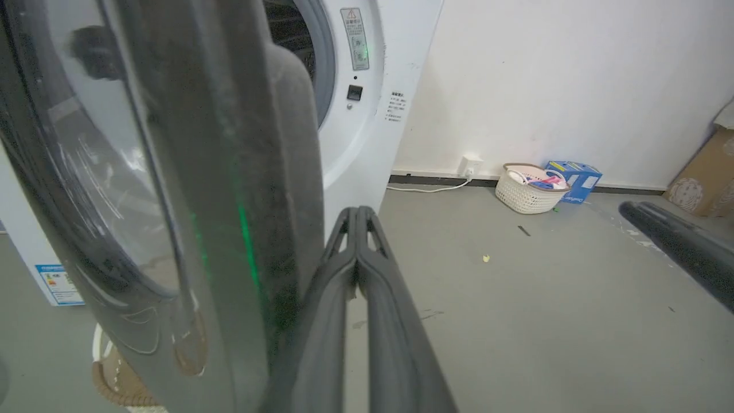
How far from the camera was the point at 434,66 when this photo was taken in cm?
98.9

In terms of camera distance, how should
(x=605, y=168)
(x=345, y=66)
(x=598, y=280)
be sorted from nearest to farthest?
1. (x=345, y=66)
2. (x=598, y=280)
3. (x=605, y=168)

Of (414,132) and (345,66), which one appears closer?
(345,66)

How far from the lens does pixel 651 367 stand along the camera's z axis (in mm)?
694

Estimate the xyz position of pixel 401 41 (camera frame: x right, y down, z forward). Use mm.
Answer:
(54, -226, 396)

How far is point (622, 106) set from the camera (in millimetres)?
1344

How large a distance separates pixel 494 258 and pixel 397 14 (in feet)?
2.769

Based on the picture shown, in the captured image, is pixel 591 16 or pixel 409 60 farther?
pixel 591 16

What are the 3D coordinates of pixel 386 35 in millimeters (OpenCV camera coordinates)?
(31, -229, 386)

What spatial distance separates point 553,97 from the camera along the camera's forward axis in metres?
1.201

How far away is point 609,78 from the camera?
1213 millimetres

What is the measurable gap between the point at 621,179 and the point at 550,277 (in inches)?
51.12

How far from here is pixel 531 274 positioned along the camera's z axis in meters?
0.927

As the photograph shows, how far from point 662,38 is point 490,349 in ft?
5.200

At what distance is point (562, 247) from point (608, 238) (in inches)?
12.94

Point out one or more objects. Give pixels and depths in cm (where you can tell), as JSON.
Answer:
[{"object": "cardboard box", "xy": [705, 178]}, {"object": "blue box", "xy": [573, 178], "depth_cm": 138.7}]

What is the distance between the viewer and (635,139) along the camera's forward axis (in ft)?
4.975

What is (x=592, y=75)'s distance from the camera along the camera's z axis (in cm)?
118.1
